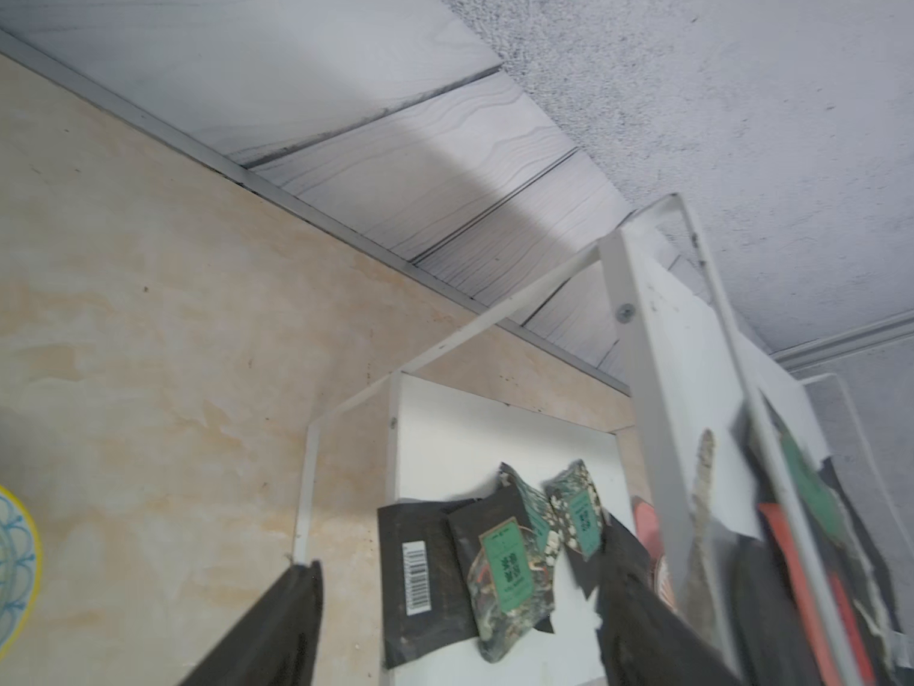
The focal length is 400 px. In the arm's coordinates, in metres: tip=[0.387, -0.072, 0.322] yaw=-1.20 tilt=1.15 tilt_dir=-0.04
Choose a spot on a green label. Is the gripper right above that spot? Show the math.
Green label: at (502, 542)
Where the gripper would land: (172, 590)
Offset right in the picture ≈ 0.158 m
Offset up in the picture ≈ 0.025 m
Picture right, in the arm's axes = (cos(yaw), sin(yaw)) = (cos(-1.20), sin(-1.20)) = (0.362, -0.932)
Picture up, in the arm's axes = (-sin(yaw), cos(yaw)) = (0.932, 0.362)
Move = offset right · picture right + offset up · picture up = 0.158 · (0.362, -0.932) + 0.025 · (0.932, 0.362) = (0.080, -0.138) m
Target = tip + move = (0.387, -0.072) + (0.080, -0.138) = (0.467, -0.210) m
Distance to move = √(0.080² + (-0.138)²) = 0.160 m
Lined up (within 0.02 m)? 0.160 ≥ 0.02, so no
